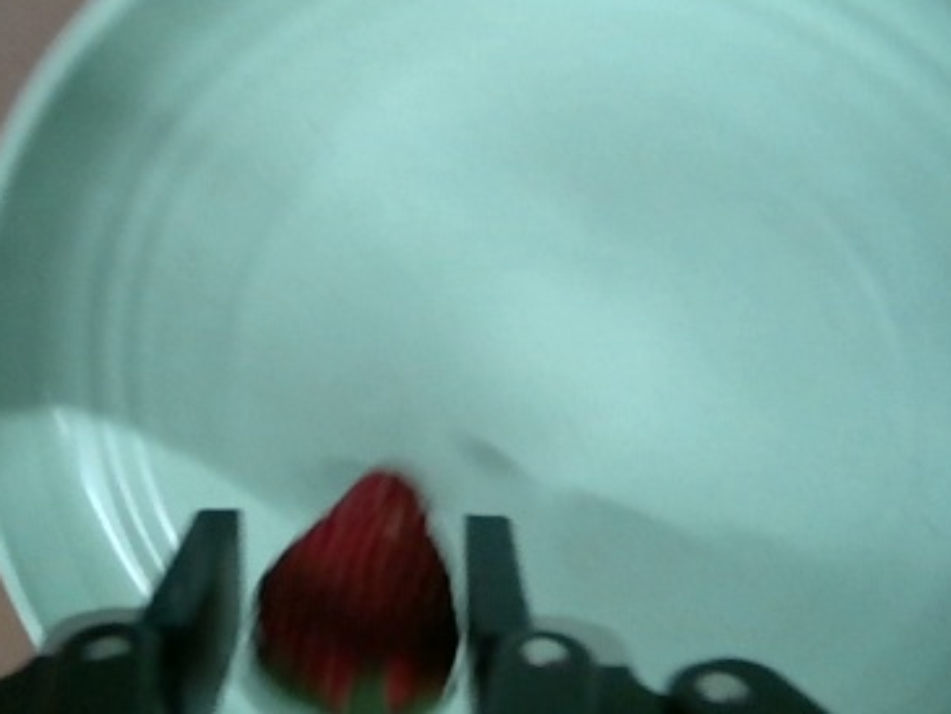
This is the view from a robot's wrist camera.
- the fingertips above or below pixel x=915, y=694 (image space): above
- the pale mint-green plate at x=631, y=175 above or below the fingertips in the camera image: above
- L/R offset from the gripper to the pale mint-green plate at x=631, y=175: right by 4.5 centimetres
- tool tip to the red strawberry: 3.1 centimetres
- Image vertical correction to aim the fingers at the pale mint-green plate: up
